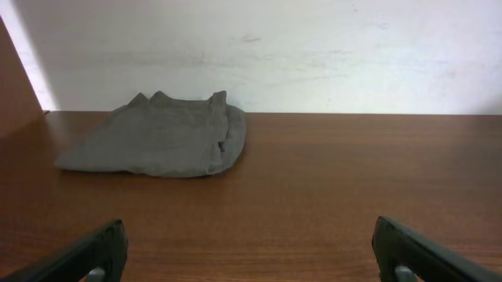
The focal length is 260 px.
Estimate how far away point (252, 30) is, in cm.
54.1
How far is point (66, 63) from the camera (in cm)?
59.1
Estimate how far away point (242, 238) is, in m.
0.300
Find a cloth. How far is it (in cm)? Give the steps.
Position in the image: (168, 137)
Endpoints: (90, 134), (245, 134)
Size in the image = 245 - 90 = 155 px
Actual size ≈ 29.8 cm
Depth = focal length · actual size / size in the image = 260 · 29.8 / 155 = 50.0 cm
